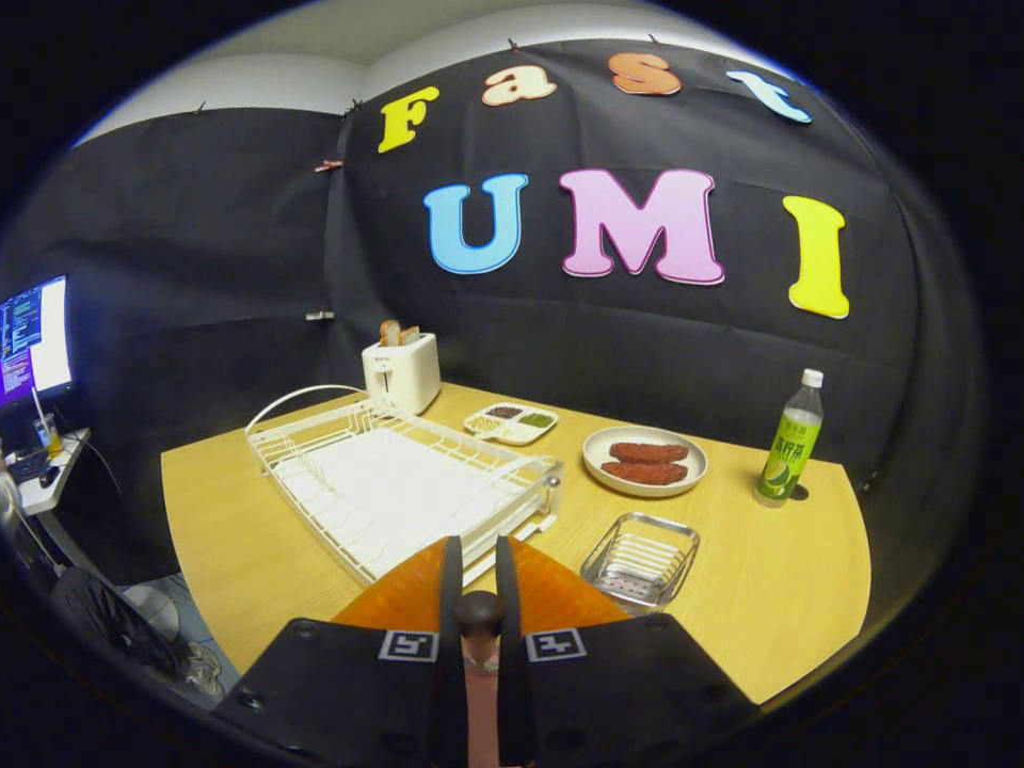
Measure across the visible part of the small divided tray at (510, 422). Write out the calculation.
Physical size ≈ 15.9 cm
Edge pixels: (469, 416), (549, 431)
Size in the image = √((549 - 469)² + (431 - 416)²) = 81 px
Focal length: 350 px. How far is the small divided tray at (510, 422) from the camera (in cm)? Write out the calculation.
Depth = focal length · physical size / size in the image = 350 · 15.9 / 81 = 68.7 cm
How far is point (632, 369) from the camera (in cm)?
69.0
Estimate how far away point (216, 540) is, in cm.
31.1
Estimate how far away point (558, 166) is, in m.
0.617
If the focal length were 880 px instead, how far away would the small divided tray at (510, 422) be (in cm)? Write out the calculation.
Depth = focal length · physical size / size in the image = 880 · 15.9 / 81 = 172.7 cm
